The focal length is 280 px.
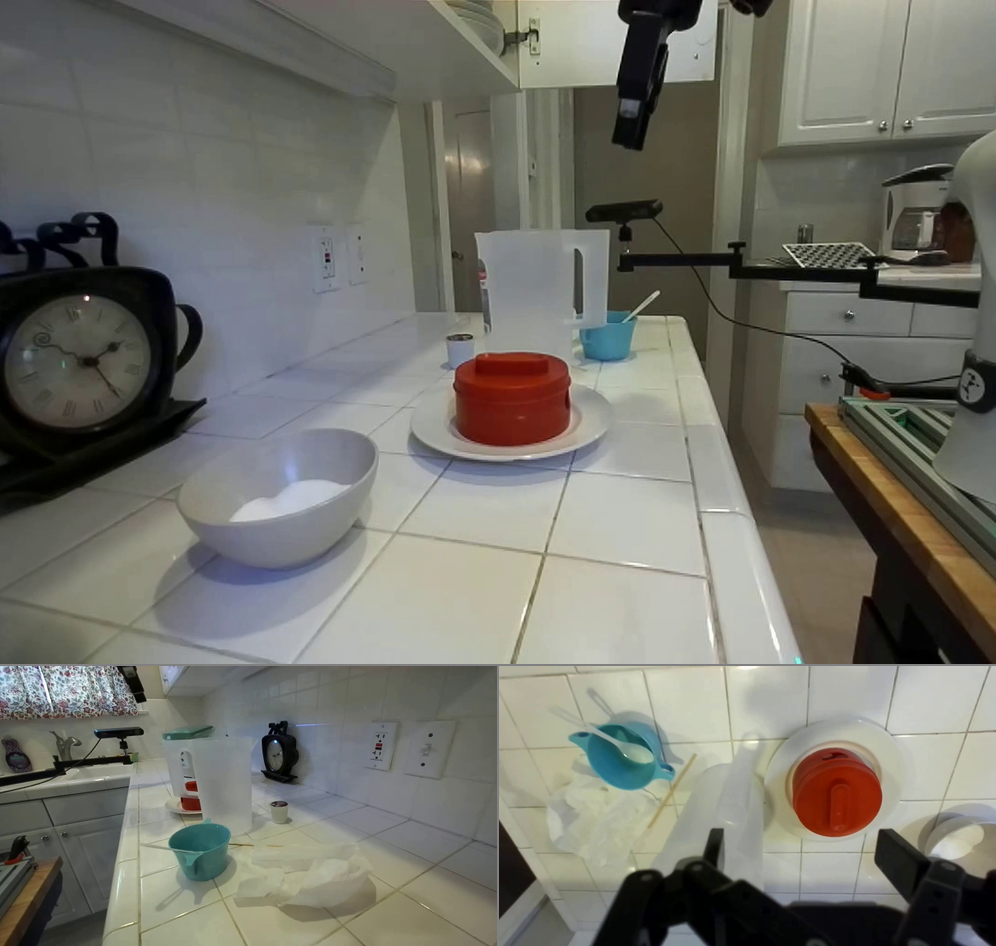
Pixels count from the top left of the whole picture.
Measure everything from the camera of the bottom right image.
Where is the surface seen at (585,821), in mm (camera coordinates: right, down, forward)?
(-297, 26, 520)

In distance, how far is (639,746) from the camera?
429 millimetres

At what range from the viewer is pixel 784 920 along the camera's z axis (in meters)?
0.08

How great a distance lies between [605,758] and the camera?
0.42 metres

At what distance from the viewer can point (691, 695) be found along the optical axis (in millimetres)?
404

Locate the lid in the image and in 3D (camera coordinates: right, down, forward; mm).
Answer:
(817,802), at (91, -6, 378)

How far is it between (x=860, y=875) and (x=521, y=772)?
650mm

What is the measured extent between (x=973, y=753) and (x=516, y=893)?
8.721 feet

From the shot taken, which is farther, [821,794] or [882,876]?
[882,876]

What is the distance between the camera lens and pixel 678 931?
70.7 cm

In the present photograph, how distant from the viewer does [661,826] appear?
0.54m

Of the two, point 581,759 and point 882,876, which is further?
point 882,876

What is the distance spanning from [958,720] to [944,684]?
0.06 metres

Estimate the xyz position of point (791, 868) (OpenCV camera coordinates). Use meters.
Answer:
(0.086, 0.125, 0.573)

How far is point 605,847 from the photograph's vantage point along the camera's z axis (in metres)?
0.53

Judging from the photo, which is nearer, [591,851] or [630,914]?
[630,914]

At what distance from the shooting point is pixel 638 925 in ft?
0.28

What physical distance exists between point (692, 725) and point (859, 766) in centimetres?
24.4

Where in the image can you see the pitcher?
(740, 797)
